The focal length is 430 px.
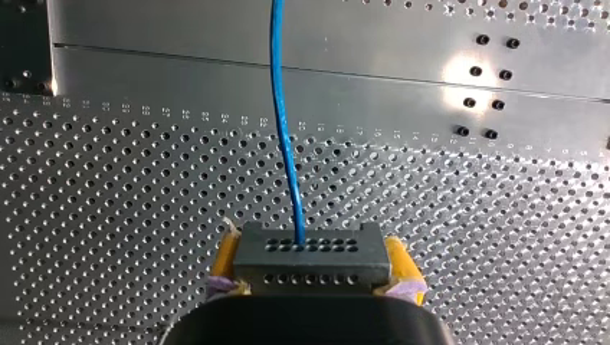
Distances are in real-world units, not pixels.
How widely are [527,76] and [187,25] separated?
33.7cm

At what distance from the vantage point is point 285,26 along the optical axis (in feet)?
1.370

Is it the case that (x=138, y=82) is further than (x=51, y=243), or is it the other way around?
(x=51, y=243)

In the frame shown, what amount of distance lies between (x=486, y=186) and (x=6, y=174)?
514 millimetres

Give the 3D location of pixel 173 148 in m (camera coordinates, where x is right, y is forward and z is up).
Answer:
(-0.140, 0.454, 0.037)

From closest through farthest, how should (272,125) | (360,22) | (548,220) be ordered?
(360,22) → (272,125) → (548,220)

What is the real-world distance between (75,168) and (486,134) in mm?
433

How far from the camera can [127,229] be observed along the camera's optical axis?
0.482m

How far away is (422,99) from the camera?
44.0 cm

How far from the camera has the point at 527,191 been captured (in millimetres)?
472

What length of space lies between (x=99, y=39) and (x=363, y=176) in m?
0.295

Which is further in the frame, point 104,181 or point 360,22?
point 104,181

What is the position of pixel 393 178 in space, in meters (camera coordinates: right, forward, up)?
(0.093, 0.466, 0.006)

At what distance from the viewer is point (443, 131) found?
0.451 m

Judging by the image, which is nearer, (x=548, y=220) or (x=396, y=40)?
(x=396, y=40)

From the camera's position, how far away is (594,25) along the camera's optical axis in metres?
0.419

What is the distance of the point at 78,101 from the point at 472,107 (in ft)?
1.306

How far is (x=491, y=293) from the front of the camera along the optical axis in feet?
1.679

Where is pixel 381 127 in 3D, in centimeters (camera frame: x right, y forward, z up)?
(7.8, 44.9, 5.9)

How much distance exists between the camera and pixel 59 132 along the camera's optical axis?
1.469 ft

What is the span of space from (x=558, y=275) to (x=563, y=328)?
2.99 inches

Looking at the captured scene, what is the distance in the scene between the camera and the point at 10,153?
45.4cm

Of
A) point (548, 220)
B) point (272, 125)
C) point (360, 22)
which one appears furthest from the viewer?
point (548, 220)
